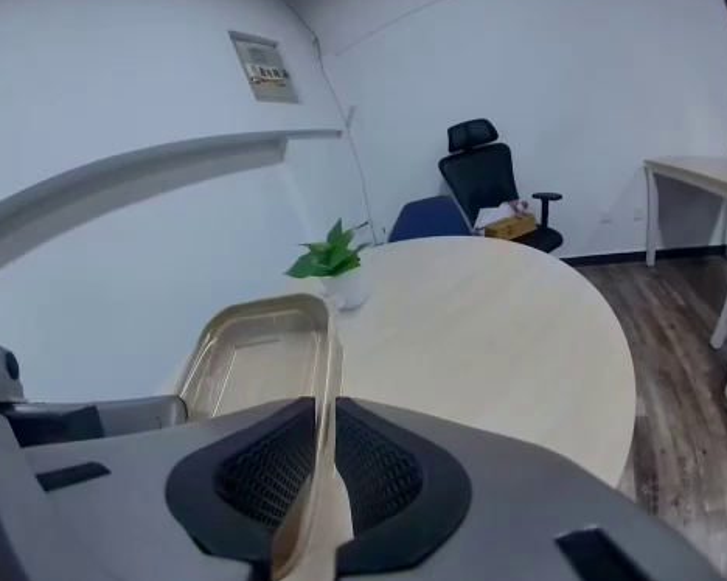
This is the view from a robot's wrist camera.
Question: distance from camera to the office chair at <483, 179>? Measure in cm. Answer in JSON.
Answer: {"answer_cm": 139.6}

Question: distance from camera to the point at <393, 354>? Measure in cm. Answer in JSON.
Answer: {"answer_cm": 36.1}

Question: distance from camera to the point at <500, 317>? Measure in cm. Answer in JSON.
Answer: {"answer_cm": 35.3}

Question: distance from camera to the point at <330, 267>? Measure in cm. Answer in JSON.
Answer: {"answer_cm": 46.2}

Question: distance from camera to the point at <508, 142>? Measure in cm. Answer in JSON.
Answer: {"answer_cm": 128.5}

